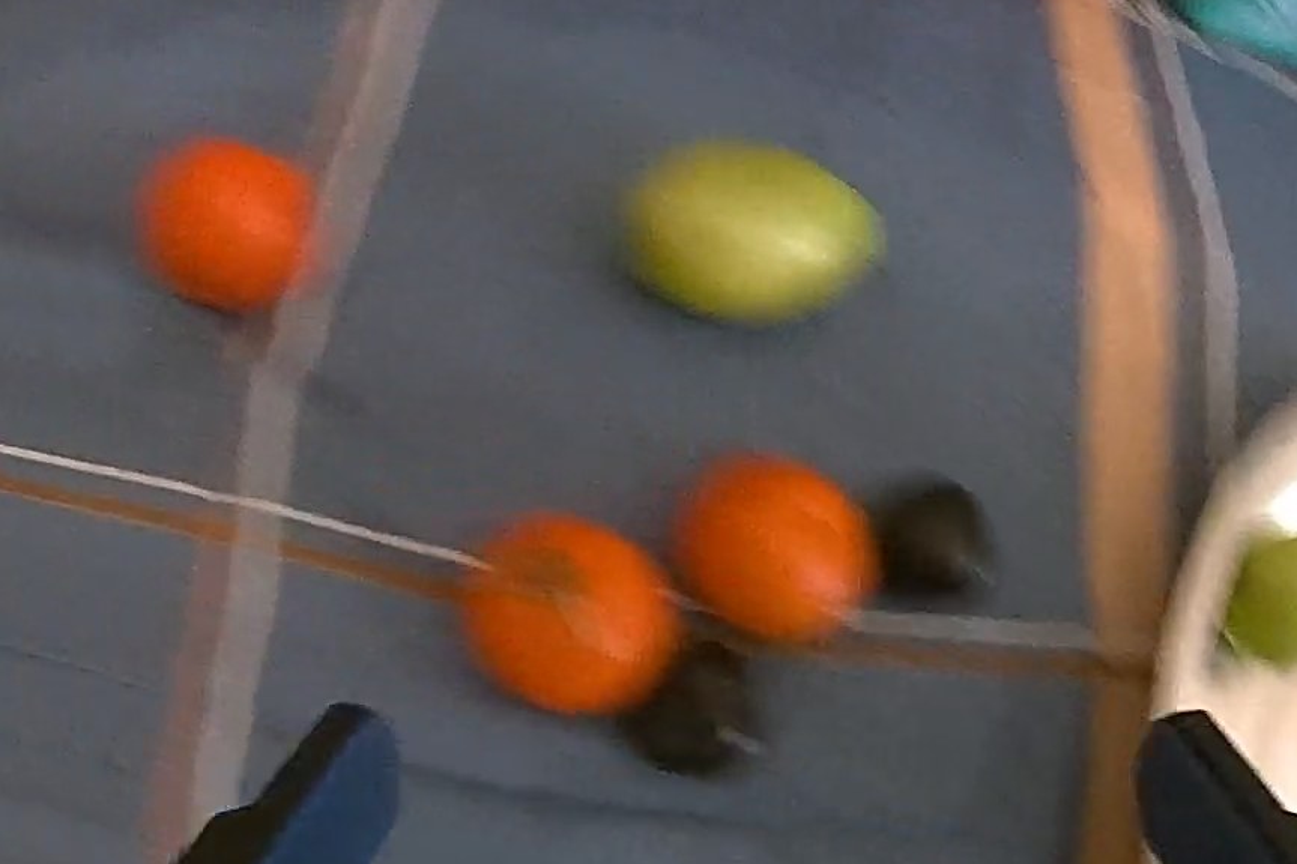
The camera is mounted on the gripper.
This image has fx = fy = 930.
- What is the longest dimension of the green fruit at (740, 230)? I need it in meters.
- about 0.058 meters
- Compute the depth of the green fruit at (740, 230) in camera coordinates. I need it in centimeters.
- about 18.7 centimeters
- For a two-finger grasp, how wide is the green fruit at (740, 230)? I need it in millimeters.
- about 40 millimeters
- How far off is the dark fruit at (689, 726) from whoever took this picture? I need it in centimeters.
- about 16.8 centimeters
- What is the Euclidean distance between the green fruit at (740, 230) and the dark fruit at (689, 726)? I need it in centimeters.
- about 9.9 centimeters
